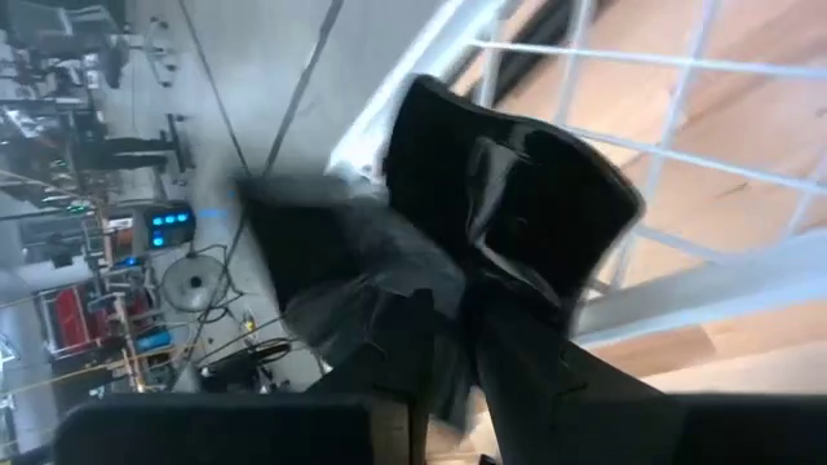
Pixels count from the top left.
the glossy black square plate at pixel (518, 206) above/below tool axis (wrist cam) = Up by 1 inch
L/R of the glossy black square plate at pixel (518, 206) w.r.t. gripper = Right
